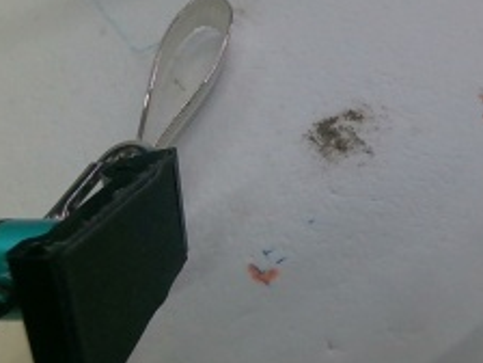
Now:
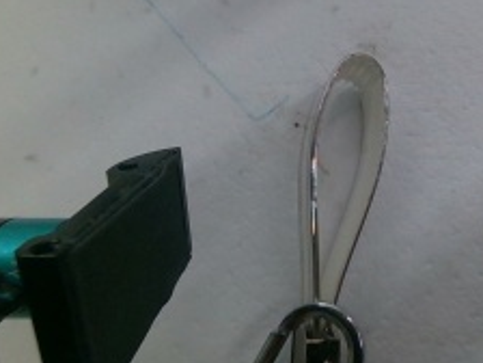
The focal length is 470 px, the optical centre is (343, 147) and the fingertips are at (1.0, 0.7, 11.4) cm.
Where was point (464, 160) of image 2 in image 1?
[296, 87]
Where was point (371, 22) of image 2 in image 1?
out of view
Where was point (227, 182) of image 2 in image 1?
[101, 92]
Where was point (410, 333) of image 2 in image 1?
[223, 205]
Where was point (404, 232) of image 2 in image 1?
[235, 132]
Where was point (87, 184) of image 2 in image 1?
out of view
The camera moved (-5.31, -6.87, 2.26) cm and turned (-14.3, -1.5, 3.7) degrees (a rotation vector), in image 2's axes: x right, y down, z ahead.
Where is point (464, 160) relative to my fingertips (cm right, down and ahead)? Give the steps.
Match in image 1: (296, 87)
Lens distortion: small
Without the rotation = (296, 87) rotated by (14.3, 1.5, -3.7) degrees = (298, -35)
Shift in y = -35 - 160 = -195 px
Pixels from centre = -35 - 147 = -182 px
Depth = (focal length * move down - pixels from centre * move ahead) / shift = (470 * (-6.87) - (-182) * 2.26) / (-195) = (-3228.9 - (-411.32)) / (-195) = -2817.58 / (-195) = 14.4 cm
Right of the camera = (x - centre x) * depth / focal length = (464 - 343) * 14.4 / 470 = 3.7 cm
Down from the camera = (y - centre y) * depth / focal length = (160 - 147) * 14.4 / 470 = 0.4 cm
From the fingertips = (right, down, depth) - fingertips = (3.7, 0.4, 14.4) - (1.0, 0.7, 11.4) = (2.7, -0.3, 3.0) cm
Is that point where the fingertips would close? no
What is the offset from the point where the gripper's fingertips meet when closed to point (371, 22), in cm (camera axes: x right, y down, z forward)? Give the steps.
Match in image 1: out of view, so can't triangulate
Depth by eye: about 16.0 cm
Right of the camera = (x - centre x) * depth / focal length = (371 - 343) * 16.0 / 470 = 1.0 cm
Down from the camera = (y - centre y) * depth / focal length = (22 - 147) * 16.0 / 470 = -4.3 cm
From the fingertips = (right, down, depth) - fingertips = (1.0, -4.3, 16.0) - (1.0, 0.7, 11.4) = (0.0, -5.0, 4.6) cm
Is that point where the fingertips would close? no
